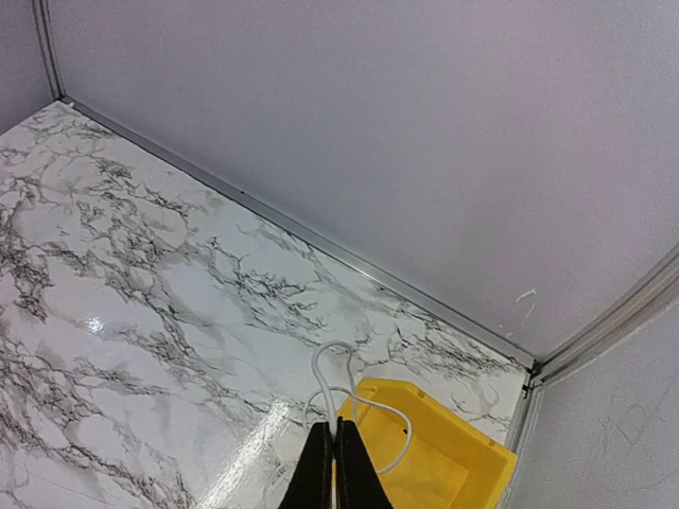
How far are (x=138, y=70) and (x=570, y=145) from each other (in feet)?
2.05

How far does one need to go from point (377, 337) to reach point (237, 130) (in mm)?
335

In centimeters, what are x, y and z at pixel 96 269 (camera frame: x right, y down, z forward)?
(-31.6, 2.5, 42.4)

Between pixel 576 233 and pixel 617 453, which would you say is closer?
pixel 617 453

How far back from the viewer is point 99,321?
1.247ft

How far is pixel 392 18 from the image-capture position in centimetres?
28.8

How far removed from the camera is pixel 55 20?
21.15 inches

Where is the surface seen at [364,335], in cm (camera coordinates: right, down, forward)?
(4.1, 10.2, 43.6)

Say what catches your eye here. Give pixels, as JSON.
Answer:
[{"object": "cable", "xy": [337, 373]}]

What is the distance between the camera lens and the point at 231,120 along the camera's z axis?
0.48m

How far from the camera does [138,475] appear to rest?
286 mm

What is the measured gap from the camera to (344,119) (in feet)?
1.28

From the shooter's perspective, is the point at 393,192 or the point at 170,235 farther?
the point at 170,235

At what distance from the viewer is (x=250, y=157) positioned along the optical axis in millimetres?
506

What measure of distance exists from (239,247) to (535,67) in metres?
0.41

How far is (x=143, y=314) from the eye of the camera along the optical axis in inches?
15.76

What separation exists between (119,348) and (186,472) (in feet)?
0.53

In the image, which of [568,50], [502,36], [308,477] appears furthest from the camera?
[502,36]
